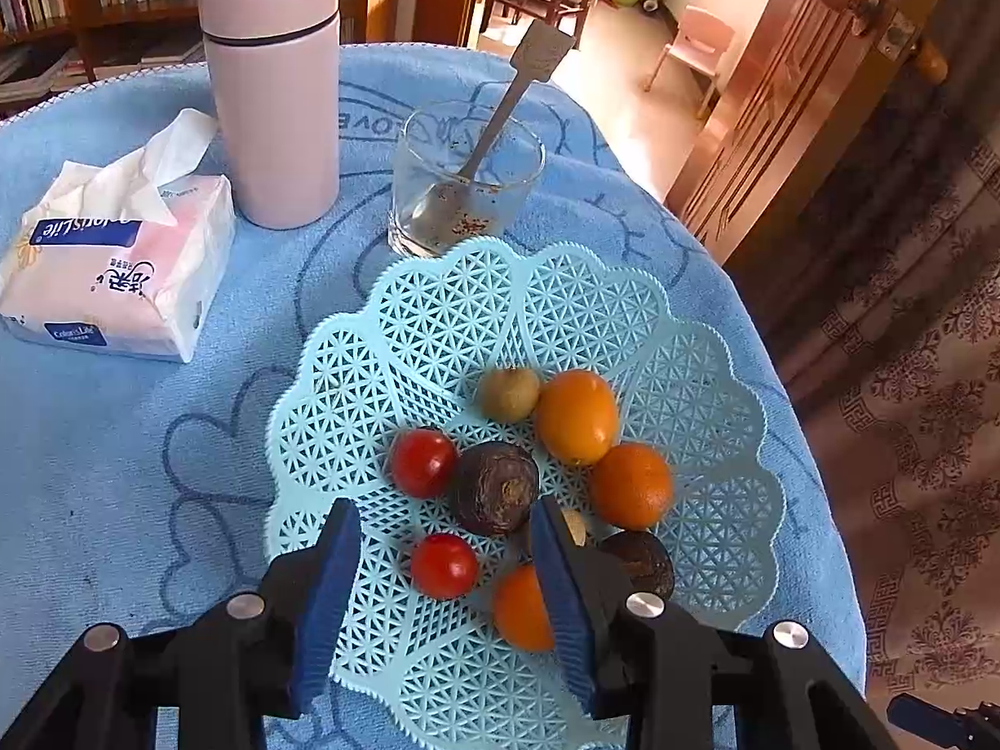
If the image is turned a quarter turn counterclockwise, does the tissue pack end up lower or higher than the small shiny red tomato at <442, 566>?
Answer: Lower
Which of the small shiny red tomato at <442, 566> or the tissue pack has the larger y coordinate if y increases upward in the image?
Answer: The tissue pack
Printing this photo line by line beginning at the top, would the small shiny red tomato at <442, 566> start printing earlier than the tissue pack?
Answer: No
